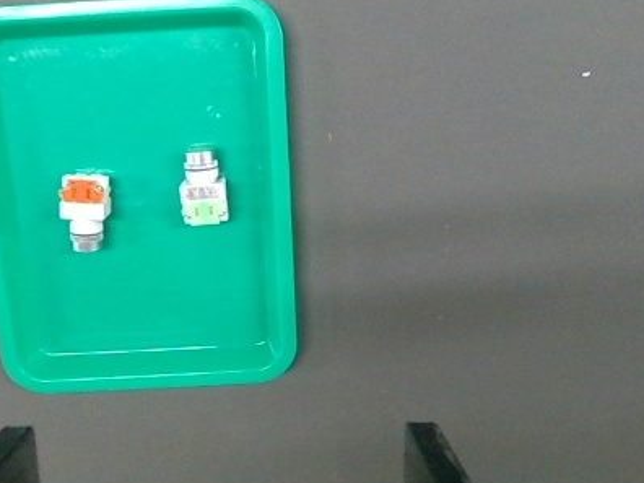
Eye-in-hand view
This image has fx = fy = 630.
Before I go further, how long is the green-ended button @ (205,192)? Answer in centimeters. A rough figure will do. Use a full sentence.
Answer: The actual length of the green-ended button @ (205,192) is close to 6 cm.
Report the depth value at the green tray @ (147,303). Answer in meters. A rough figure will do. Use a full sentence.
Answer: The camera sees the green tray @ (147,303) at a depth of 0.58 m.
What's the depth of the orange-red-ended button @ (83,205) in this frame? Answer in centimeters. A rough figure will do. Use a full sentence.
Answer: Looking through the camera, the orange-red-ended button @ (83,205) is about 52 cm away.
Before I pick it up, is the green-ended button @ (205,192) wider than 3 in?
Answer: no
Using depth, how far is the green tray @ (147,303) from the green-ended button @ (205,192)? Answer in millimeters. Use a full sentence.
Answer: The segment joining the green tray @ (147,303) and the green-ended button @ (205,192) has a length of 126 mm.
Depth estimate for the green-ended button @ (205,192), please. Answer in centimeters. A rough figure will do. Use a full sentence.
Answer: The range from the camera to the green-ended button @ (205,192) is 52 cm.
